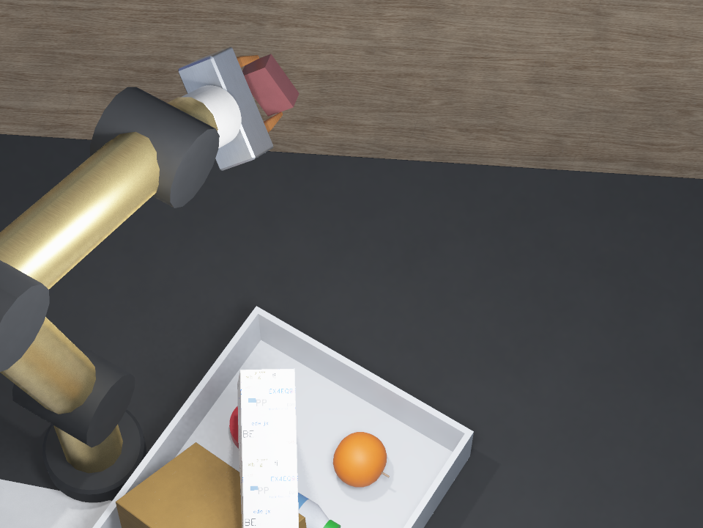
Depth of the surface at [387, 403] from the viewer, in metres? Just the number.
2.11
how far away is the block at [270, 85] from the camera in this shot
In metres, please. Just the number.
2.01
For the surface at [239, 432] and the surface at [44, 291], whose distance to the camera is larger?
surface at [239, 432]
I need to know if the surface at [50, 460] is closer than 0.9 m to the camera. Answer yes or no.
No.
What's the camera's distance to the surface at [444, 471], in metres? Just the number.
2.02
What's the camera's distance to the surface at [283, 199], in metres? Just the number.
2.28
